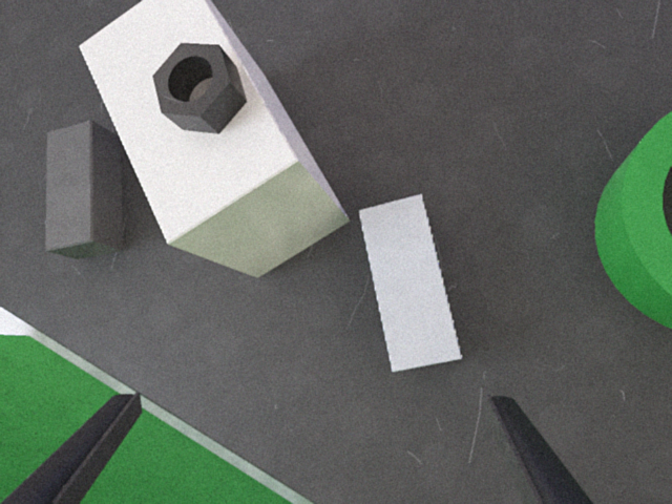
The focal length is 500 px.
Give the depth of the nut seen at (188, 77) relative to the camera. (Unit: millimeters) Use a full sentence.
The camera is separated from the nut seen at (188, 77) by 218mm.

How far is the block seen at (408, 285) from me, looking through this camera (millimeters)? Use a full sentence.
The camera is separated from the block seen at (408, 285) by 247mm.

From the camera, how far is the box seen at (205, 175) (millimeters)? Use a full sentence.
The picture puts the box seen at (205, 175) at a depth of 214mm.

How far apart, point to point, are the spot at (212, 87) and the spot at (314, 416) (millimeters)? Tell me briefly.
Straight-line distance, the spot at (212, 87) to the spot at (314, 416): 181mm.

How far does the spot at (134, 61) lie from the point of view of this shot (millimeters)? Use a full sentence.
The range from the camera to the spot at (134, 61) is 236mm.

Which lies at the greater depth: the spot at (212, 87) or the spot at (164, 432)? Use a full sentence.
As for the spot at (212, 87) and the spot at (164, 432), the farther away is the spot at (164, 432).

